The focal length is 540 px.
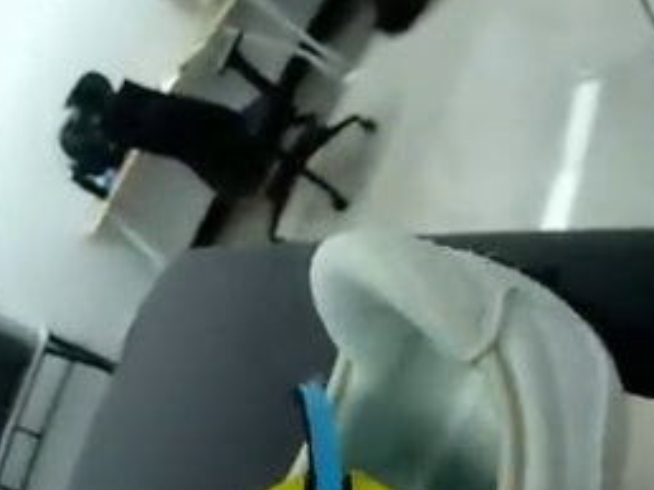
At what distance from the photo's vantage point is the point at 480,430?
0.369ft

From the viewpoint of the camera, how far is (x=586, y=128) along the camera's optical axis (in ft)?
4.114

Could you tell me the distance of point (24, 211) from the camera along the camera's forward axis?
8.507ft

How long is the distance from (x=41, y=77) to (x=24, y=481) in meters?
2.321

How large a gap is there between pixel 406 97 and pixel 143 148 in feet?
3.506

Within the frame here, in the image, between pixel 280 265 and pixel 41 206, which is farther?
pixel 41 206

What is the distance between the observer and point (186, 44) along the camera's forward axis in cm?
308.1

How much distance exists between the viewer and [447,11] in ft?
7.384

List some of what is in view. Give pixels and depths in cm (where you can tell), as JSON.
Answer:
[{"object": "shoe", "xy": [515, 412], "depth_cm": 10.0}, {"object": "insole", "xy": [315, 422]}]

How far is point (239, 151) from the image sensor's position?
204.2cm

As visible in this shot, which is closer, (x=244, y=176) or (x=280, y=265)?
(x=280, y=265)

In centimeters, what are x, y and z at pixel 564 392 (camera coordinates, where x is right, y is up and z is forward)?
(5.2, -3.2, 10.6)

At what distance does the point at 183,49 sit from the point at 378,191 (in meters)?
1.858

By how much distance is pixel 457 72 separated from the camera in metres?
1.913

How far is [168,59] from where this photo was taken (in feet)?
9.920

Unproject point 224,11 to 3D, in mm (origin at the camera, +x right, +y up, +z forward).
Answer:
(-530, 1215, 2564)

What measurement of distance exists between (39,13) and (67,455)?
8.495 feet

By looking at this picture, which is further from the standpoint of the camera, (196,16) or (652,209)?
(196,16)
